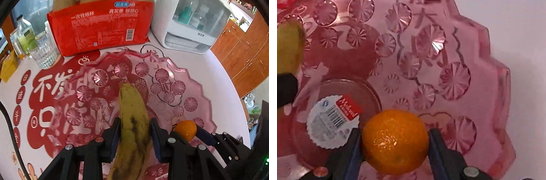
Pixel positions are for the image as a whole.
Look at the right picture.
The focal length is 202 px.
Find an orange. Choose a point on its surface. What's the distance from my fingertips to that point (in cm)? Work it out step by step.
Where the fingertips would meet: pixel (396, 136), depth ≈ 12.9 cm
Orange: pixel (394, 141), depth ≈ 10.2 cm
Ahead = object depth - fingertip depth = 10.2 - 12.9 = -2.7 cm
Right of the fingertips ≈ -0.1 cm
Down from the fingertips ≈ -0.5 cm
Distance = sqrt(ahead^2 + right^2 + down^2) = sqrt((-2.7)^2 + (-0.1)^2 + (-0.5)^2) = 2.7 cm
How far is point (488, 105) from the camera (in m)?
0.113
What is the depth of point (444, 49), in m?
0.158
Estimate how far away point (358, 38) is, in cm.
21.1
